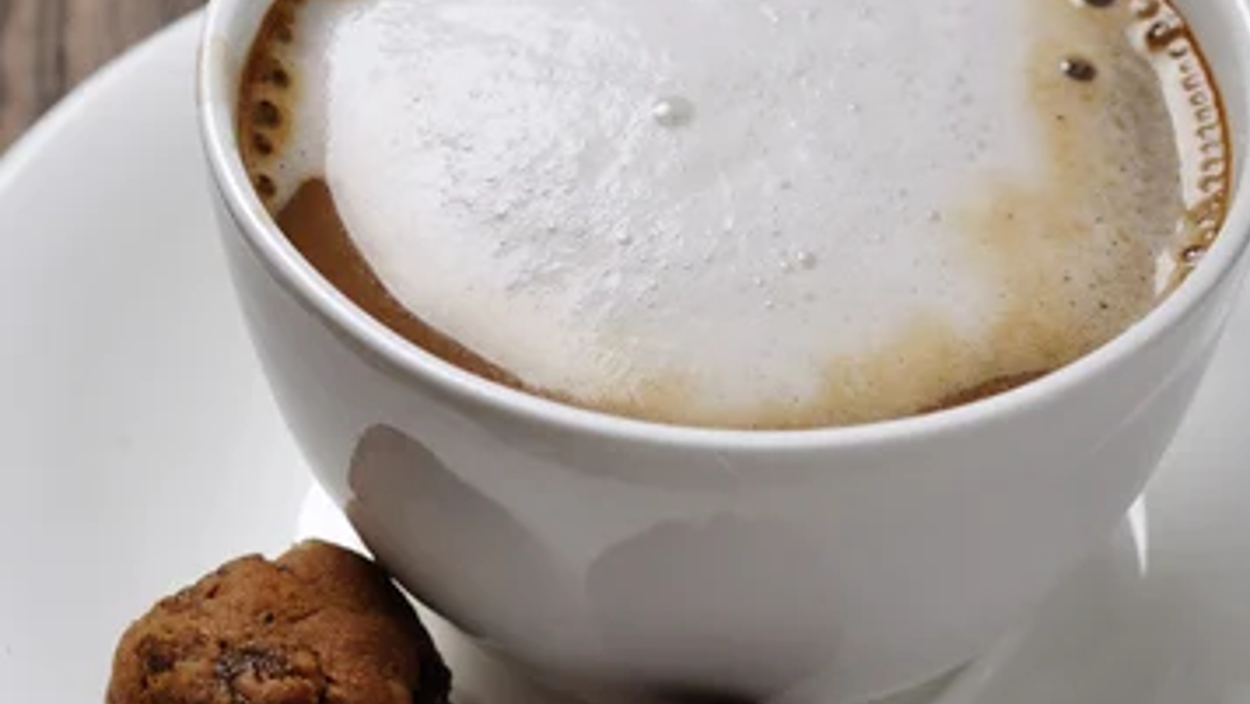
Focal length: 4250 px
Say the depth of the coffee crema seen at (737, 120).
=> approximately 38.1 cm
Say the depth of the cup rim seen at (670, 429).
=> approximately 35.1 cm
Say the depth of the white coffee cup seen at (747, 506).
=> approximately 35.5 cm
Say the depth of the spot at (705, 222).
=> approximately 37.3 cm
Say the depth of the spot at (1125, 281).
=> approximately 37.9 cm
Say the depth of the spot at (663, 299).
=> approximately 36.8 cm
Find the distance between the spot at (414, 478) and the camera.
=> approximately 36.9 cm
